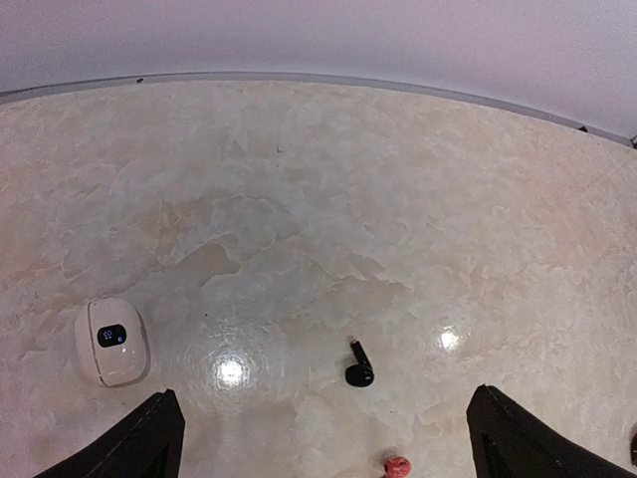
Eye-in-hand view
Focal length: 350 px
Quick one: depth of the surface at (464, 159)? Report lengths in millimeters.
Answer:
It's roughly 330 mm from the lens.
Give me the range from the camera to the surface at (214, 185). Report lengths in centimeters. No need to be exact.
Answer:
The depth is 26 cm.
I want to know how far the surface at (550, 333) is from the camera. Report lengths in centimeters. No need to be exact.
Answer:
Depth: 26 cm.
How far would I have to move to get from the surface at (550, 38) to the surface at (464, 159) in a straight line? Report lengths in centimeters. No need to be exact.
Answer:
23 cm or so.
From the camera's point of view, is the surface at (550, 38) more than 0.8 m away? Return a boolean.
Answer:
False
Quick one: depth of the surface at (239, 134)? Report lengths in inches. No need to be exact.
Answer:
The depth is 11 in.
